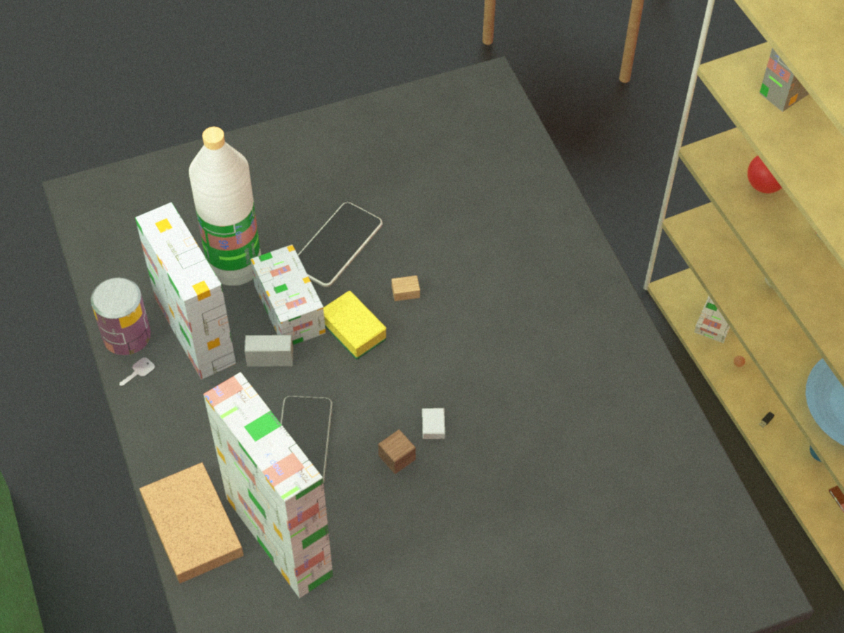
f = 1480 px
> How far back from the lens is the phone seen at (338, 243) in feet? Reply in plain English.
It's roughly 7.9 feet from the lens.
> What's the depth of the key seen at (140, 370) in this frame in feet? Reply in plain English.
Roughly 7.4 feet.
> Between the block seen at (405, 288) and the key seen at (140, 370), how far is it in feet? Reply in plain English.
About 1.4 feet apart.
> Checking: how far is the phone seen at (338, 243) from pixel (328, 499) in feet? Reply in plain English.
Just about 1.5 feet.
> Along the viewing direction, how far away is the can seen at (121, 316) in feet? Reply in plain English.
It's about 7.2 feet away.
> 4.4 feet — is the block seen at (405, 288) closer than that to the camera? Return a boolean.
false
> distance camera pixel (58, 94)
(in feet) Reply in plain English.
It's 12.6 feet away.
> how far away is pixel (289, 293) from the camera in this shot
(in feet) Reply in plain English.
Approximately 7.4 feet.
